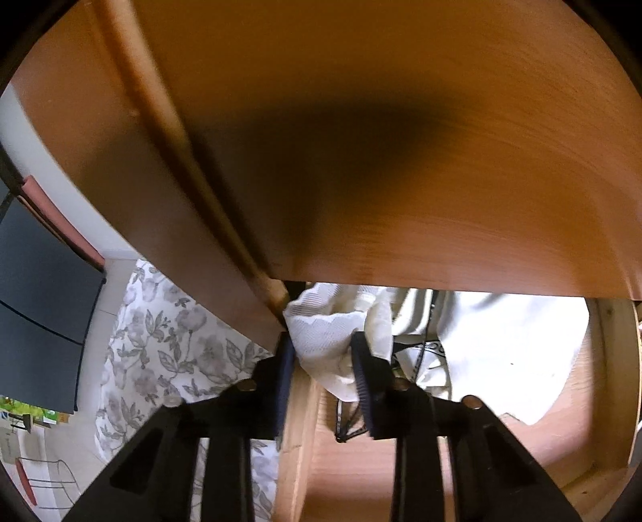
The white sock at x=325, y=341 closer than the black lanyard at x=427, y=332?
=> yes
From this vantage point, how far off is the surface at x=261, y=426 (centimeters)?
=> It's 6.6 cm away.
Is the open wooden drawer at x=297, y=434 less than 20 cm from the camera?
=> yes
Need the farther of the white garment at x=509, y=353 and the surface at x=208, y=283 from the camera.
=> The farther one is the white garment at x=509, y=353.
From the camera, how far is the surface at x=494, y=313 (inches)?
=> 5.0 in.
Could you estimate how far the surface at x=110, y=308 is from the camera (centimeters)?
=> I'd estimate 92.5 cm.
